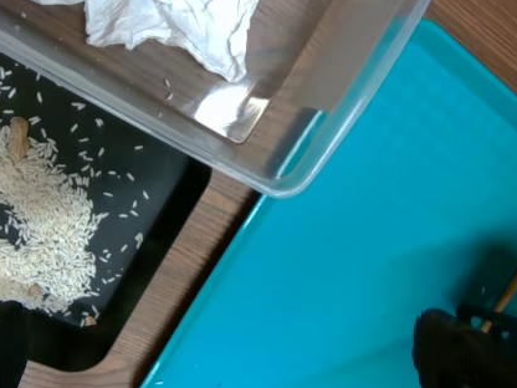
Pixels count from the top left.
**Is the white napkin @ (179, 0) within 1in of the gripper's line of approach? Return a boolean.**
false

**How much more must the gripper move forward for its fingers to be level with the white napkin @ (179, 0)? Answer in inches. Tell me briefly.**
Measured along the approach axis, the fingertips are short of the white napkin @ (179, 0) by 8.6in.

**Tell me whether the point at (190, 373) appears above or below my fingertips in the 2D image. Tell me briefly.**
The point at (190, 373) appears below the fingertips in the 2D image.

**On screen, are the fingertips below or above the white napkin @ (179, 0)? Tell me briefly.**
In the frame, the fingertips are below the white napkin @ (179, 0).

